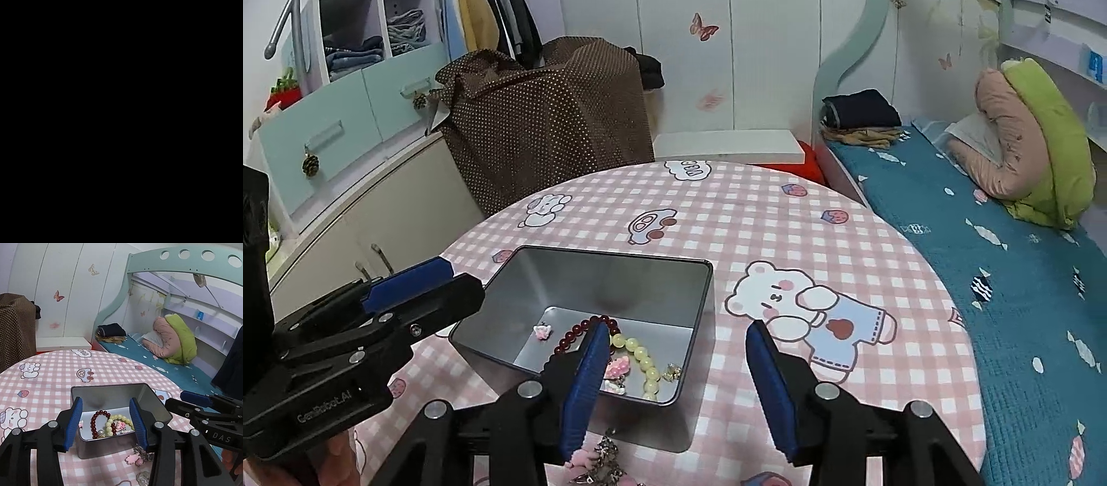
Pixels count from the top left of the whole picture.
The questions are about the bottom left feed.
Less than 100 mm from the camera: is that where the grey metal tin at pixel (x=157, y=408) is?
1) No 2) Yes
1) No
nearer the camera? the round pink checked table at pixel (x=48, y=380) or pixel (x=158, y=414)
1) the round pink checked table at pixel (x=48, y=380) 2) pixel (x=158, y=414)
2) pixel (x=158, y=414)
How far does the camera sit from pixel (x=85, y=343)?
1) 1373 mm 2) 757 mm 3) 4511 mm 4) 2488 mm
1) 1373 mm
How far is the round pink checked table at pixel (x=48, y=380) located from the grey metal tin at pixel (x=157, y=408)?
1) 252 mm 2) 146 mm
1) 252 mm
How long would a straight line from pixel (x=97, y=425) to pixel (x=167, y=273) be?
1) 4481 mm 2) 2317 mm
2) 2317 mm
which one closer to camera, pixel (x=167, y=273) or pixel (x=136, y=417)?
1) pixel (x=167, y=273) 2) pixel (x=136, y=417)
2) pixel (x=136, y=417)
What's the spatial distance between pixel (x=85, y=343) and pixel (x=15, y=358)?
1) 500 mm 2) 1522 mm 3) 872 mm 4) 2655 mm
3) 872 mm
Is pixel (x=15, y=358) more distant from the camera than 300 mm?
1) No 2) Yes
2) Yes
